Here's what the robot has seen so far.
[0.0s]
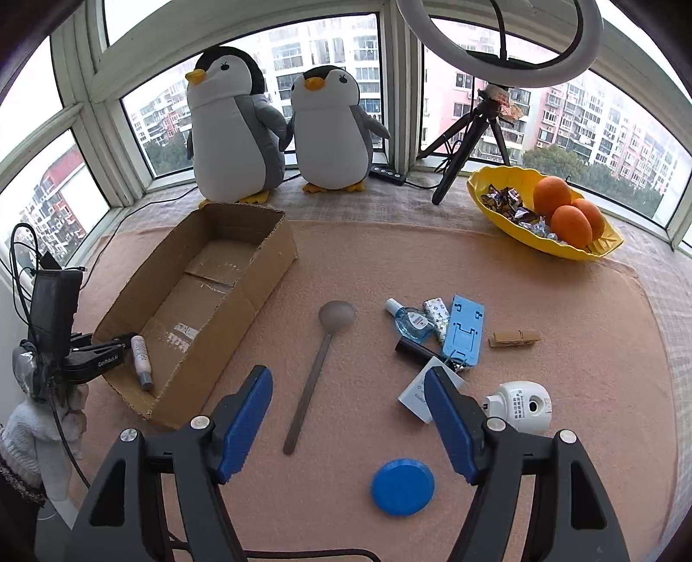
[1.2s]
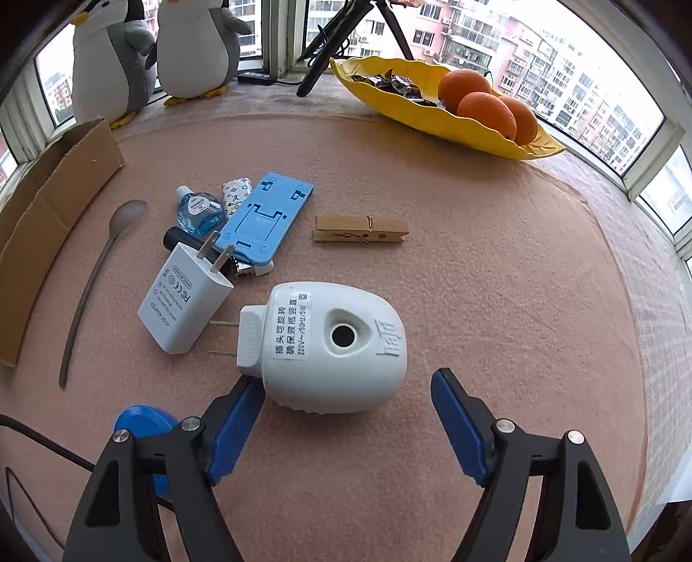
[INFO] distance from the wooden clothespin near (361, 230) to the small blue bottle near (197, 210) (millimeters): 108
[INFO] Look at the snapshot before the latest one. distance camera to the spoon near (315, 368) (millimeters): 244
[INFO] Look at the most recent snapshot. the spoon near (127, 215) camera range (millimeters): 157
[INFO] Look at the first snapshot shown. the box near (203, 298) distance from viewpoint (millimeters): 305
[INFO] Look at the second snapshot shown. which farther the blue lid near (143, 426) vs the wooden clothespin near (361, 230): wooden clothespin
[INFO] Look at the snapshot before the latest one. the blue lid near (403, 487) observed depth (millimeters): 167
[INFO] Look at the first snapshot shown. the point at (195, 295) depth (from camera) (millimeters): 310
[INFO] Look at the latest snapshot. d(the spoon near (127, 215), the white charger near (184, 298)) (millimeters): 134
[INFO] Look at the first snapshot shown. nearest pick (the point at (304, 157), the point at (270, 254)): point at (270, 254)
